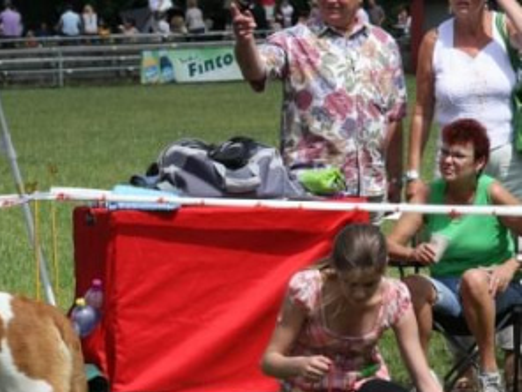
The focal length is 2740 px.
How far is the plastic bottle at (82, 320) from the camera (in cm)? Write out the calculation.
Edge pixels: (96, 308), (77, 333)
Physical size ≈ 13.4 cm
Size in pixels = √((96 - 77)² + (333 - 308)²) = 31 px
Distance from the camera = focal length · physical size / size in pixels = 2740 · 13.4 / 31 = 1184.4 cm
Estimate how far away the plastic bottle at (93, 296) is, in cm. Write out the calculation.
Edge pixels: (94, 278), (94, 309)
Physical size ≈ 13.0 cm
Size in pixels = 309 - 278 = 31 px
Distance from the camera = focal length · physical size / size in pixels = 2740 · 13.0 / 31 = 1149.0 cm
